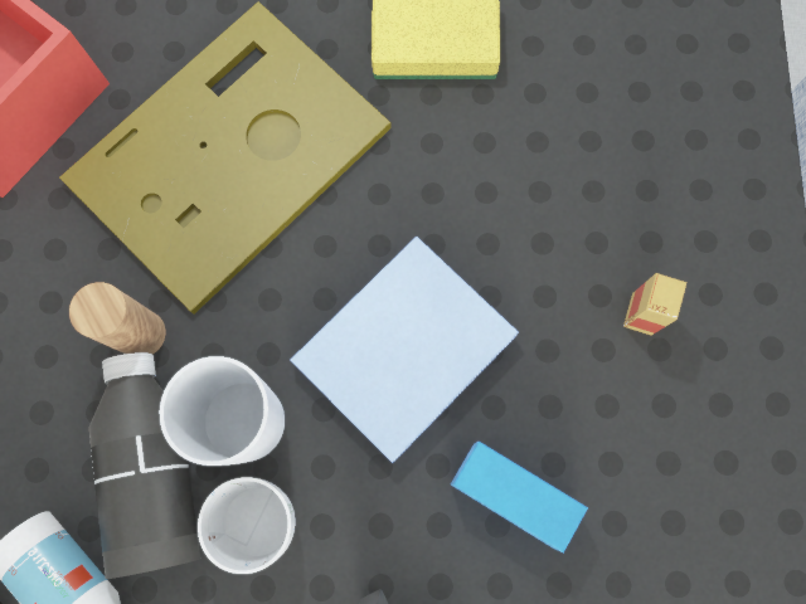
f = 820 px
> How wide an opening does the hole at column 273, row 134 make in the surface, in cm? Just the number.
3.7
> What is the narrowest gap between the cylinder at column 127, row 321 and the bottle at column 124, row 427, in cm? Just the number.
0.5
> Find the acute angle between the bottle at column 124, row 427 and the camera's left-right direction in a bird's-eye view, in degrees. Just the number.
79
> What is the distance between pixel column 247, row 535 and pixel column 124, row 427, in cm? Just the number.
10.1
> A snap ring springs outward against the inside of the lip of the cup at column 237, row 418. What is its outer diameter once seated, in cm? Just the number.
5.4
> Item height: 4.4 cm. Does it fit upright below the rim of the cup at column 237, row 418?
Yep.
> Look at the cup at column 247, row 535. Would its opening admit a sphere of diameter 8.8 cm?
Nope.
